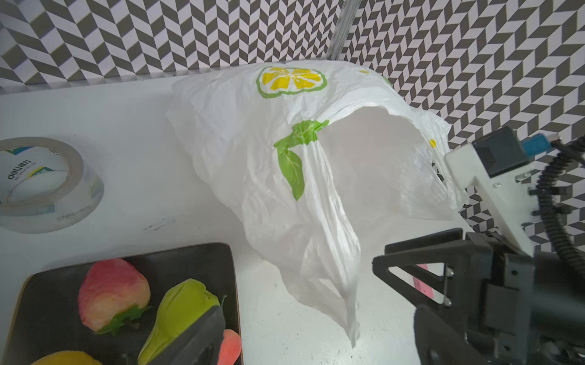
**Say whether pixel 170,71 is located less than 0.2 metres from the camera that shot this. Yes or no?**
No.

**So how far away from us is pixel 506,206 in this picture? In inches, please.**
6.2 inches.

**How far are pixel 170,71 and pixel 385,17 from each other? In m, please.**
0.550 metres.

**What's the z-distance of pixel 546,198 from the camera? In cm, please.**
15.0 centimetres.

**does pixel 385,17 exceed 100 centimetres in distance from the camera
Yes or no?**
No.

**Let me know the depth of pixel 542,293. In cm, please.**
13.0 centimetres.

